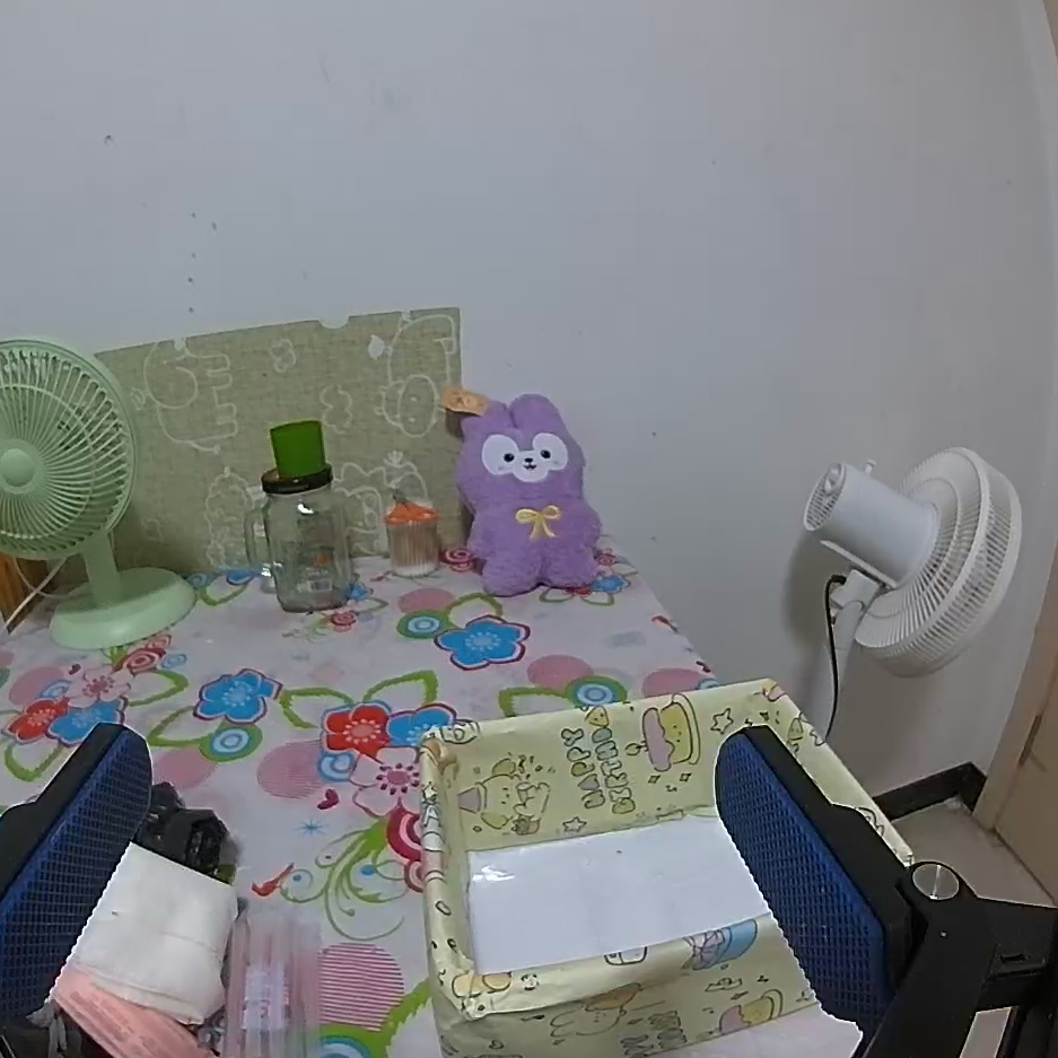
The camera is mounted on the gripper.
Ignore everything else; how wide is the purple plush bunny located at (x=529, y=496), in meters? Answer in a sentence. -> The real width of the purple plush bunny located at (x=529, y=496) is roughly 0.12 m.
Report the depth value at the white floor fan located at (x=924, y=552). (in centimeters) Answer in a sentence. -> Seen from the camera, the white floor fan located at (x=924, y=552) lies at a depth of 66 cm.
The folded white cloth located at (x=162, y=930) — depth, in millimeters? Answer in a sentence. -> Looking through the camera, the folded white cloth located at (x=162, y=930) is about 279 mm away.
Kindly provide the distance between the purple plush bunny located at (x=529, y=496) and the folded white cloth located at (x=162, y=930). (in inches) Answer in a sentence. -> Between the purple plush bunny located at (x=529, y=496) and the folded white cloth located at (x=162, y=930), the distance is 21 in.
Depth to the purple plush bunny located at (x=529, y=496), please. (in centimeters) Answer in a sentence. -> The purple plush bunny located at (x=529, y=496) is at a depth of 70 cm.
